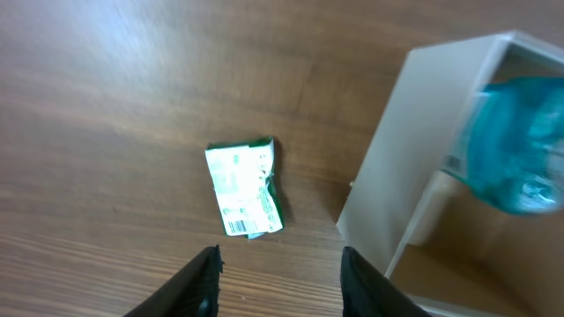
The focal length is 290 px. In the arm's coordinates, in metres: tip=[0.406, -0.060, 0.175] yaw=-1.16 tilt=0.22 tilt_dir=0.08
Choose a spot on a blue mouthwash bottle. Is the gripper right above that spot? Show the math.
Blue mouthwash bottle: at (506, 158)
Spot straight below the gripper: (268, 155)
Error right in the image ≈ 0.126 m
Error up in the image ≈ 0.021 m
Image right, in the arm's axes = (cos(yaw), sin(yaw)) = (cos(-1.16), sin(-1.16)) = (0.399, -0.917)
Image up, in the arm's axes = (-sin(yaw), cos(yaw)) = (0.917, 0.399)
Move = error right × image right + error up × image up = 0.126 × (0.399, -0.917) + 0.021 × (0.917, 0.399) = (0.070, -0.107) m
Goal = tip + move = (0.406, -0.060) + (0.070, -0.107) = (0.476, -0.167) m
Distance to move = √(0.070² + (-0.107)²) = 0.128 m
Lined up (within 0.02 m)? 0.128 ≥ 0.02, so no
